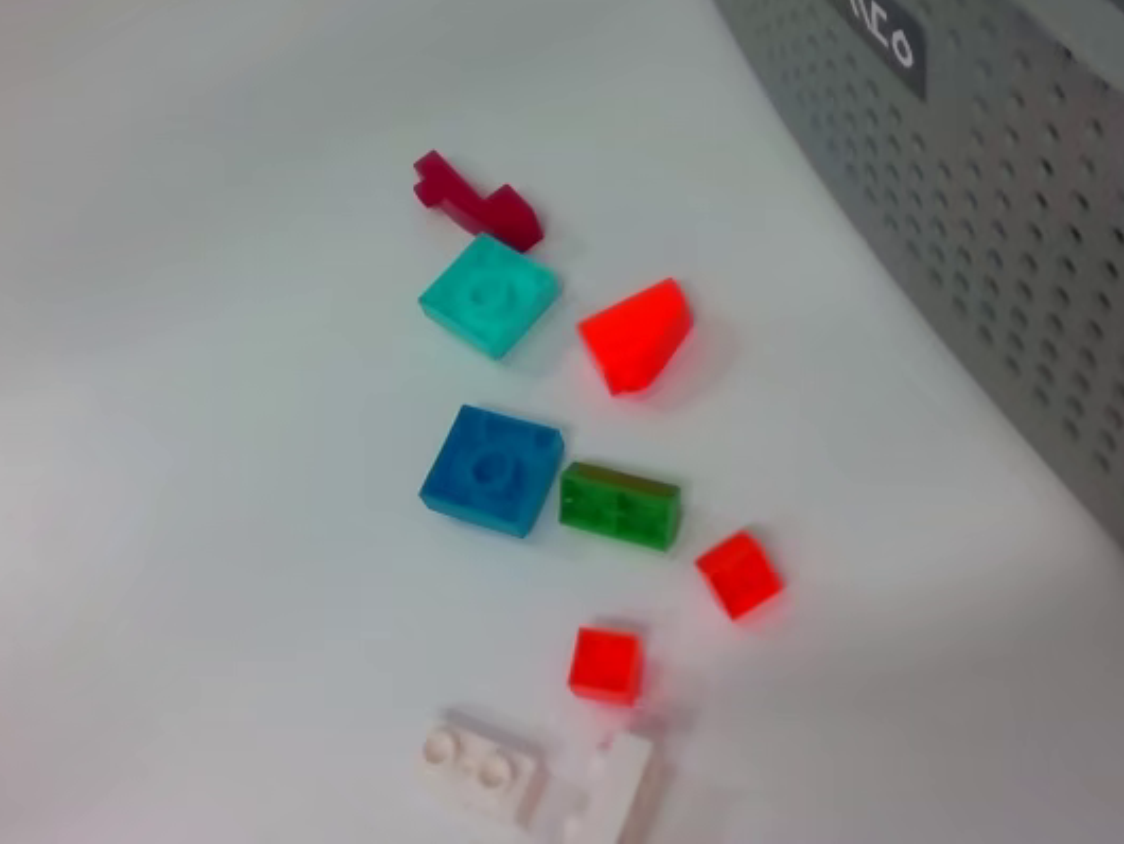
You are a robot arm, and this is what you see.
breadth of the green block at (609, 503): 1.8 cm.
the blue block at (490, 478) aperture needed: 3.4 cm.
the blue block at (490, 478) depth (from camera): 36.1 cm.
